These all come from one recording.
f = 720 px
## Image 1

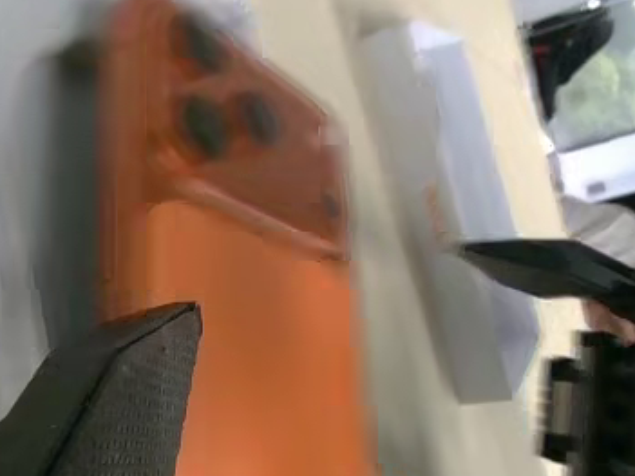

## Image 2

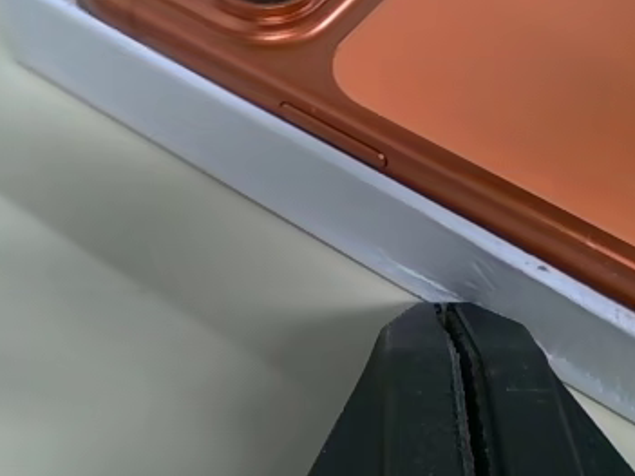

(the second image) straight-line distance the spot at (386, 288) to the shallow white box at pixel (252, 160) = 27 millimeters
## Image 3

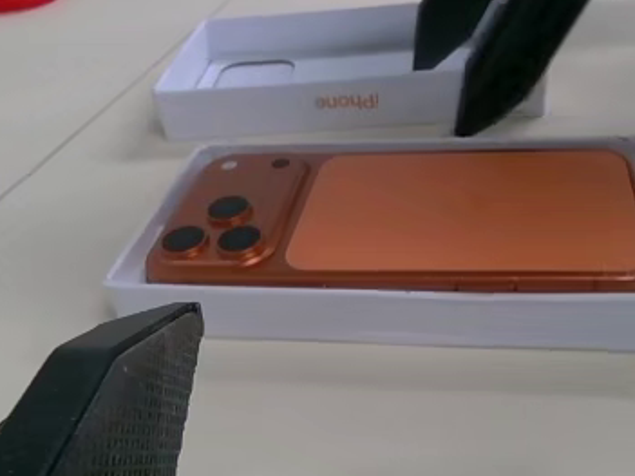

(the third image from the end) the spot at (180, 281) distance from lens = 130 millimeters
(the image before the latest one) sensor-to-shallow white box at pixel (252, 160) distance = 104 millimeters
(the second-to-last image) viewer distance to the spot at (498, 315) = 92 millimeters
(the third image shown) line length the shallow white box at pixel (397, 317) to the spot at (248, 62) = 241 millimeters
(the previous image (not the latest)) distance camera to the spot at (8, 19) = 114 millimeters
